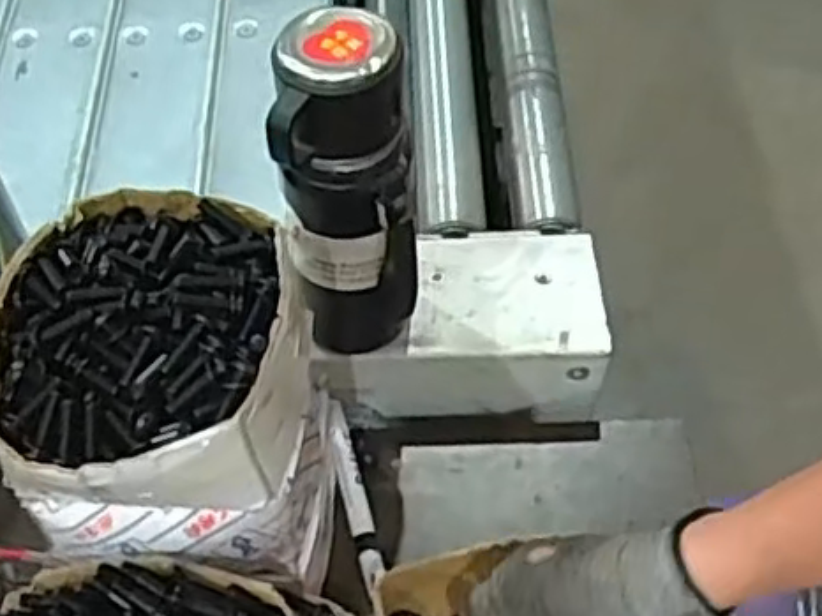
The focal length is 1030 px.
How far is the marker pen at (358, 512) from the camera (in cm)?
68.1
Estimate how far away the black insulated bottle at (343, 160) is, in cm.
60.4
